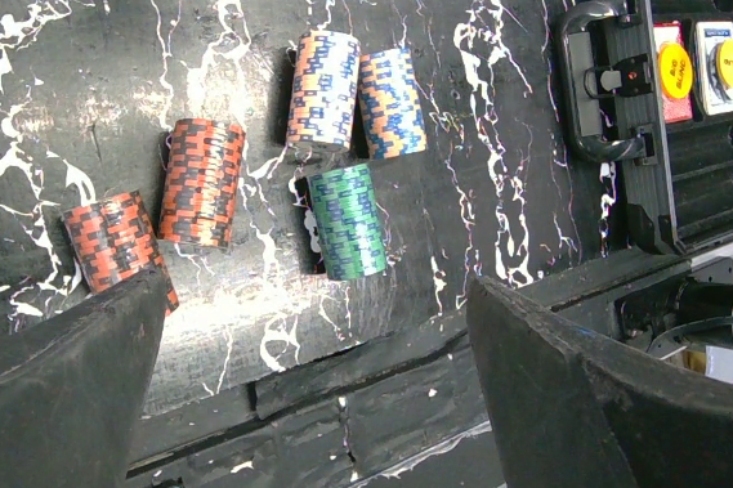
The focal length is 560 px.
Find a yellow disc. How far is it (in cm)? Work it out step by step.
Pixel: (675, 66)
Edge pixels: (675, 43), (675, 98)
Apparent size = 98 - 43 = 55 px
Real size ≈ 5.0 cm
Distance from the camera = focal length * real size / apparent size = 560 * 5.0 / 55 = 50.9 cm
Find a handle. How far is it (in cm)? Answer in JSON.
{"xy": [599, 150], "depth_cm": 47.4}
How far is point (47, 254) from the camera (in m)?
0.293
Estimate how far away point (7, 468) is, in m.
0.076
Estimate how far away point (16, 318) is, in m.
0.286
